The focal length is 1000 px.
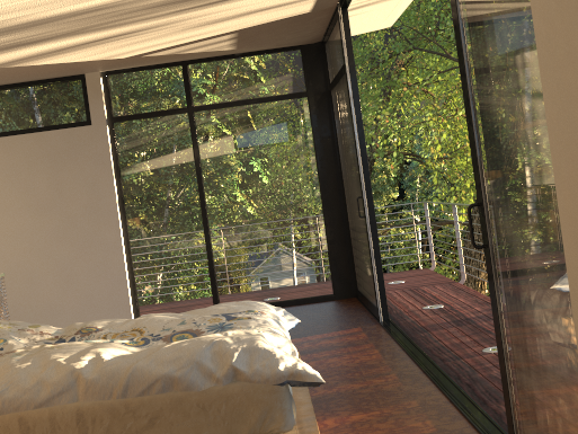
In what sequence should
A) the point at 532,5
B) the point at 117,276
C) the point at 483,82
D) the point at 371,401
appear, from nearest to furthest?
1. the point at 532,5
2. the point at 483,82
3. the point at 371,401
4. the point at 117,276

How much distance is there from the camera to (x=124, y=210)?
958 centimetres

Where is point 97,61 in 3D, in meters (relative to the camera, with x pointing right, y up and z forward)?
(-1.39, 1.13, 7.13)

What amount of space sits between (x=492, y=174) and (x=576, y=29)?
118 centimetres

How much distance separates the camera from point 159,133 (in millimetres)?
9579

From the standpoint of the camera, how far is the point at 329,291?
9.67m

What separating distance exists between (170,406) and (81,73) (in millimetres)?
6299

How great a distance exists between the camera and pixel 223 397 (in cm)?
362

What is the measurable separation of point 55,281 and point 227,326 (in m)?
5.58

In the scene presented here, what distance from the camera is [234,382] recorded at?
12.0 ft

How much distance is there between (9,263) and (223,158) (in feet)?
7.49

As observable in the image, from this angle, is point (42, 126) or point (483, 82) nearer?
point (483, 82)

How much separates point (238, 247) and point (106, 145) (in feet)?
5.24

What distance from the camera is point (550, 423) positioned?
316 cm

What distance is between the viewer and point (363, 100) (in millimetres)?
14797

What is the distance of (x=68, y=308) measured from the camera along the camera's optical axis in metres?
9.49

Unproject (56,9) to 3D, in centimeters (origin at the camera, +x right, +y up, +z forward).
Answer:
(-120, 107, 509)

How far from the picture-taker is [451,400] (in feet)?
16.1

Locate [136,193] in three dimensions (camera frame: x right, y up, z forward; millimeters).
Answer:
(-1474, 229, 9588)

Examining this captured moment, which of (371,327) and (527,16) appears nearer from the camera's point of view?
(527,16)

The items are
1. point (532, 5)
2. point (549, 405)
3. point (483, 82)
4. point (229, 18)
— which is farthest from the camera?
point (229, 18)

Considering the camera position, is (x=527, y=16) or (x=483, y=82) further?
(x=483, y=82)

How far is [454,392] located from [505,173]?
2.09m
